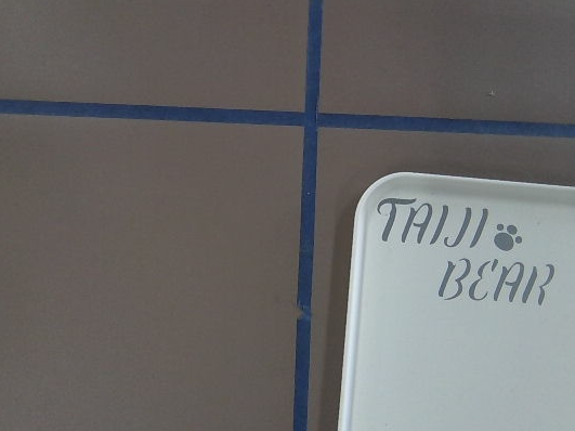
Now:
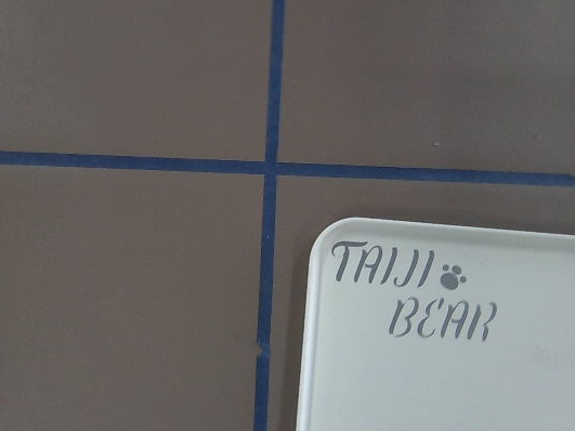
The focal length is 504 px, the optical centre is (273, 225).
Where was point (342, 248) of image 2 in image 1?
[389, 206]
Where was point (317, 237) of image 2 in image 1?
[363, 194]
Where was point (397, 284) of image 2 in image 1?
[448, 244]
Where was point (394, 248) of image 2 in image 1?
[445, 206]
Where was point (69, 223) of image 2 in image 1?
[96, 179]
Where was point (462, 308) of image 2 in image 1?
[517, 269]
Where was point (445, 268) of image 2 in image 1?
[499, 227]
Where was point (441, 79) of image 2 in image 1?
[497, 21]
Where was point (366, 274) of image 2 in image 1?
[414, 234]
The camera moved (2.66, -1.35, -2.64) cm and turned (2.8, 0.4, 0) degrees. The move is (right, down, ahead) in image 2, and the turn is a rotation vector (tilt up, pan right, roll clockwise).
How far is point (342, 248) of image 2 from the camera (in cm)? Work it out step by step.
In image 1: (389, 206)
Lens distortion: small
With the camera's turn undone = (389, 206) rotated by (-2.8, -0.4, 0) degrees = (385, 231)
Shift in x = 385 - 342 = 43 px
Pixels from centre = 385 - 273 = 112 px
Depth = (focal length × move right - pixels from centre × move ahead) / shift = (504 × 2.66 - 112 × (-2.64)) / 43 = (1340.64 - (-295.68)) / 43 = 1636.32 / 43 = 38.1 cm
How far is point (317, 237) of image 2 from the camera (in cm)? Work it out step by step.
In image 1: (363, 194)
Lens distortion: small
With the camera's turn undone = (363, 194) rotated by (-2.8, -0.4, 0) degrees = (359, 219)
Shift in x = 359 - 317 = 42 px
Pixels from centre = 359 - 273 = 86 px
Depth = (focal length × move right - pixels from centre × move ahead) / shift = (504 × 2.66 - 86 × (-2.64)) / 42 = (1340.64 - (-227.04)) / 42 = 1567.68 / 42 = 37.3 cm
